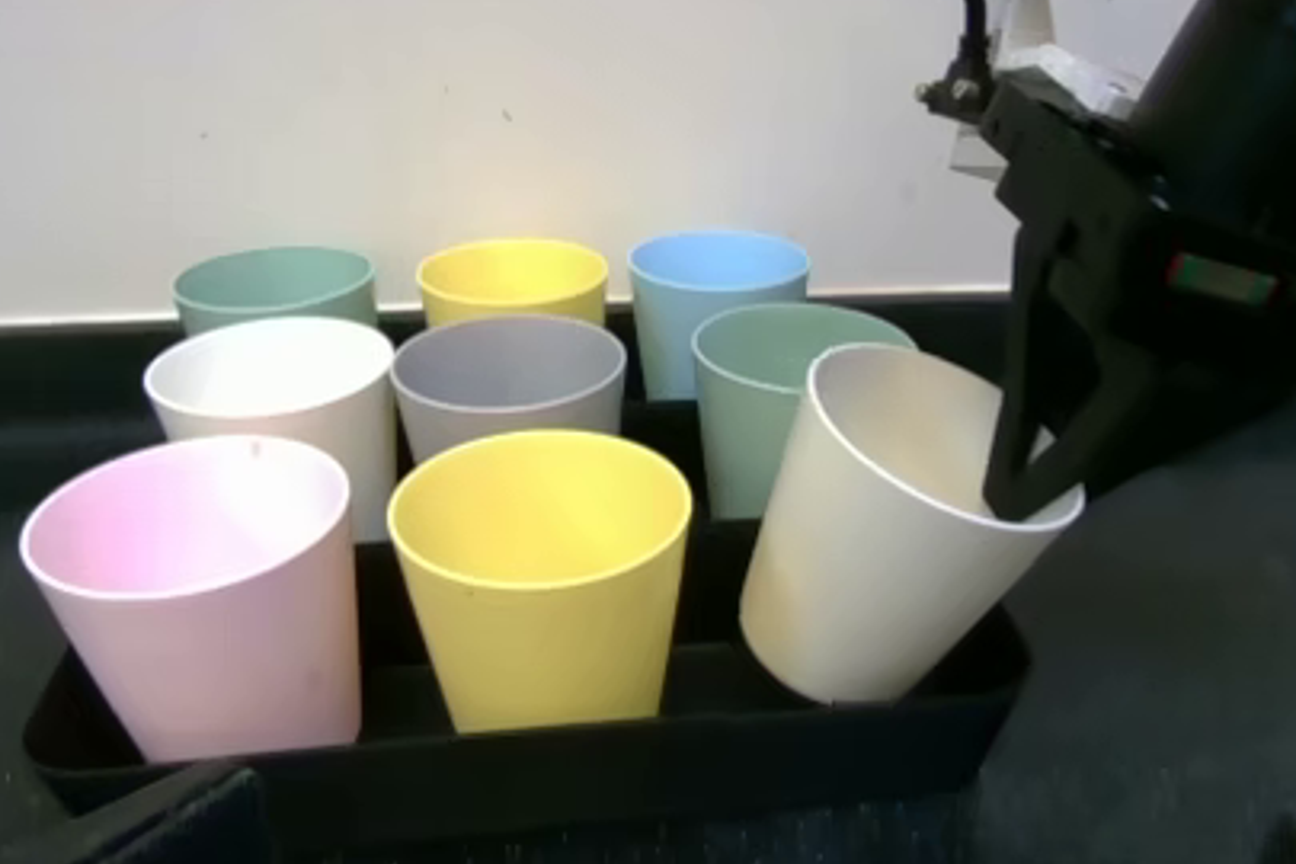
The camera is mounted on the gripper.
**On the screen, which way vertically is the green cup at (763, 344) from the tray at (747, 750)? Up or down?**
up

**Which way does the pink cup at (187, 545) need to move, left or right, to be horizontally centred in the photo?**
right

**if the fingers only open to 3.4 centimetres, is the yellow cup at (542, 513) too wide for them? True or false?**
true

